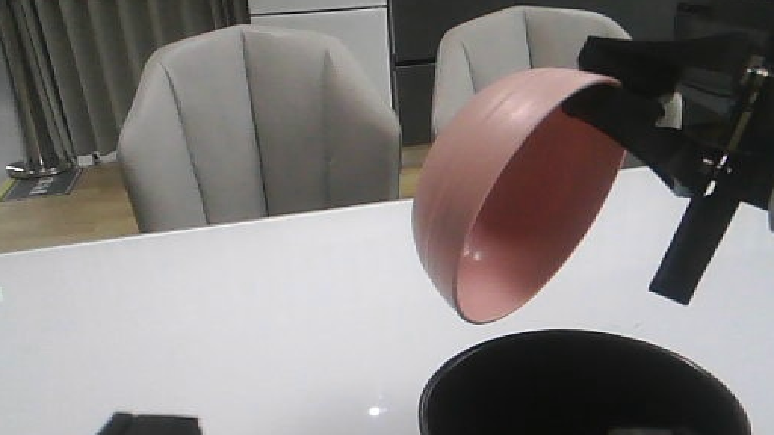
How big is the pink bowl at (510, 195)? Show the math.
Actual span ≈ 11.8 cm
Edge pixels: (452, 305), (570, 70)
Span in pixels = √((570 − 452)² + (305 − 70)²) = 263 px
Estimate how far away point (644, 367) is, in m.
0.45
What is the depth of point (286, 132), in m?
1.37
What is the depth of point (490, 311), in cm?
39.5
